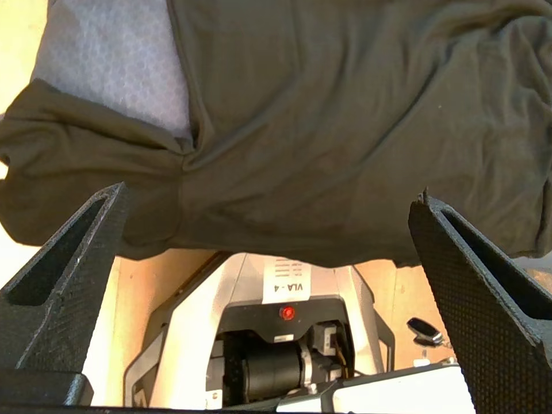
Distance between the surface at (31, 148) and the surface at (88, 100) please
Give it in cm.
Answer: 5.8 centimeters
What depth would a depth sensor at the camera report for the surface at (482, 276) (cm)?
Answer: 8.8 centimeters
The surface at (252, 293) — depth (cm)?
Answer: 69.3 centimeters
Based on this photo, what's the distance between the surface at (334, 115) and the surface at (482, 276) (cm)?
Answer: 28.5 centimeters
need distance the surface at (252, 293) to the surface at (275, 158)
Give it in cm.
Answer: 41.4 centimeters
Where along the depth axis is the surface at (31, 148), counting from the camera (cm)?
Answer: 27.5 centimeters
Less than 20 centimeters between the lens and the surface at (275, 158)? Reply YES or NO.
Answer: NO
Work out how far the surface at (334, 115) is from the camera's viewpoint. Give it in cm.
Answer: 35.4 centimeters
